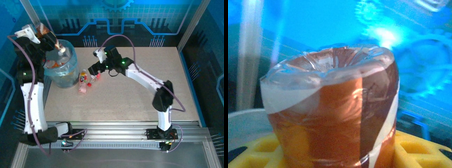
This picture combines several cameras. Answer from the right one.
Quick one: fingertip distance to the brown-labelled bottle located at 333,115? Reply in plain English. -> I'd put it at 1.9 inches.
